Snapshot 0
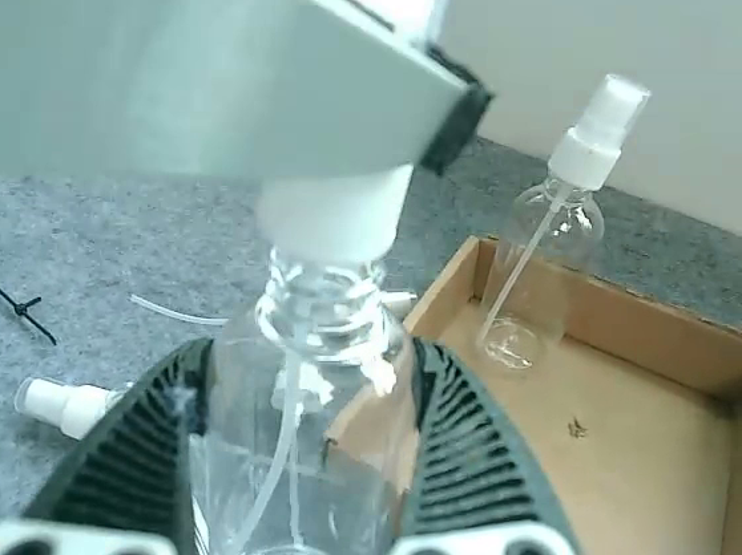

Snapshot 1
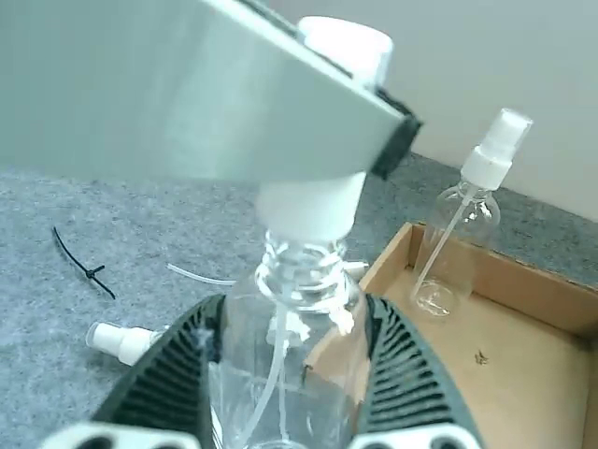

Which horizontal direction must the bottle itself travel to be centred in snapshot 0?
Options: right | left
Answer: left
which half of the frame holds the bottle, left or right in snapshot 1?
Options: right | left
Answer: right
